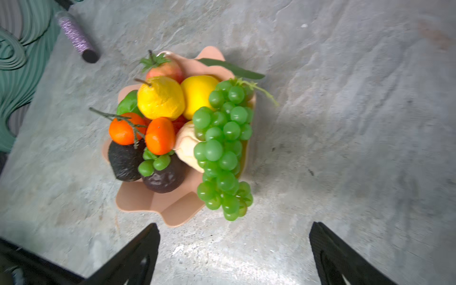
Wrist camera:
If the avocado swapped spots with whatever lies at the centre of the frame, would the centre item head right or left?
left

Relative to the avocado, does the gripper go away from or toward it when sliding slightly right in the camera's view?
away from

